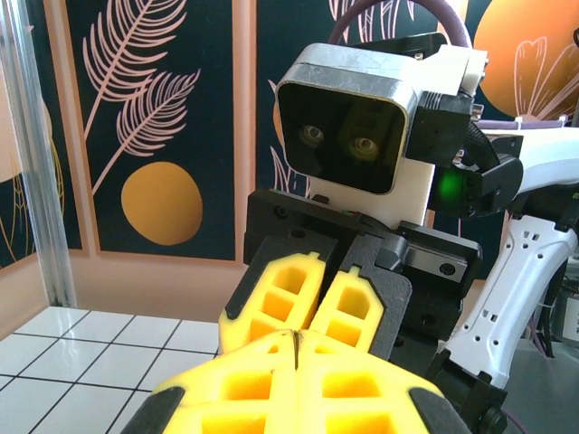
In camera coordinates, the point at <294, 225> has a depth of 15.3 cm.
Measured from the camera, the point at <230, 120> is 68.0 cm away.
Looking at the point at <24, 391> and the point at <295, 244>, what sits nearer the lens is the point at <295, 244>.
The real-world distance between the point at <230, 120> and the point at <294, 225> is approximately 57.1 cm.
Of the point at <434, 79> and the point at <224, 169>, the lower depth value goes to the point at <434, 79>.
In camera coordinates, the point at <495, 268> has a depth of 43.1 cm.
The actual distance between the point at <434, 79> and the point at <224, 169> is close to 62.8 cm.
